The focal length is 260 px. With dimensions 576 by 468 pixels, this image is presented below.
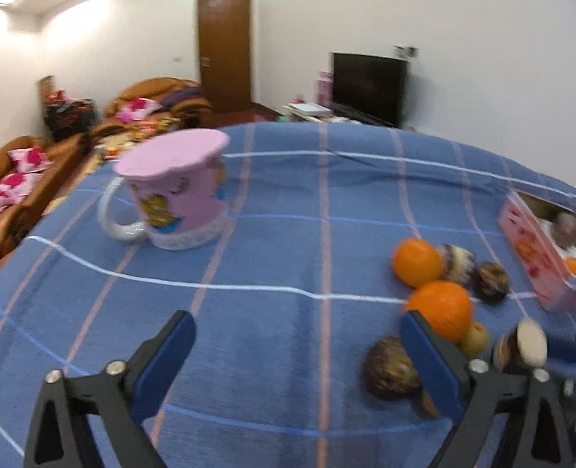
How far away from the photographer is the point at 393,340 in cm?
12.8

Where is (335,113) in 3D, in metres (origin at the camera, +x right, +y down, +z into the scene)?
(0.368, -0.957, 1.860)

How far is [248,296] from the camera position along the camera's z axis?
0.17m

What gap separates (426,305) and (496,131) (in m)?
1.34

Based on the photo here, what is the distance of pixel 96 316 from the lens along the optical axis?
0.15 metres

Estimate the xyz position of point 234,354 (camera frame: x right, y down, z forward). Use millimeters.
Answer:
(-32, 71, 137)

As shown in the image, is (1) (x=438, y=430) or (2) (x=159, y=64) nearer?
(1) (x=438, y=430)

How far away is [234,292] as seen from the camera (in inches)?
6.89

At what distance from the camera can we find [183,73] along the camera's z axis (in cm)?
314.4

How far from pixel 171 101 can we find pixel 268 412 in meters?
3.46

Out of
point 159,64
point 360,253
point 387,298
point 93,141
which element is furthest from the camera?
point 159,64

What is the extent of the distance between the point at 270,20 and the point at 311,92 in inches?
63.85

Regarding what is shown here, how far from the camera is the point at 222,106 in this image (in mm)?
3739

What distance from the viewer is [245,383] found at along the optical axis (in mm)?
123

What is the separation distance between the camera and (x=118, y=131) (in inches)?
91.46

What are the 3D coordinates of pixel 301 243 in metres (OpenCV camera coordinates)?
(0.011, 0.008, 0.215)

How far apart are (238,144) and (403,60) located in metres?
1.44

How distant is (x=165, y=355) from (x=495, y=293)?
0.729 ft

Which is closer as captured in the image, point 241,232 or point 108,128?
point 241,232

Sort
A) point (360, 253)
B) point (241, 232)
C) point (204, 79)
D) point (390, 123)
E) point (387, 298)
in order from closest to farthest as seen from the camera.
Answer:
1. point (387, 298)
2. point (360, 253)
3. point (241, 232)
4. point (390, 123)
5. point (204, 79)

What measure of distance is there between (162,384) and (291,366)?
8.1 cm

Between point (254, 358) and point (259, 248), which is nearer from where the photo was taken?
point (254, 358)

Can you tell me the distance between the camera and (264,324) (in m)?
0.15
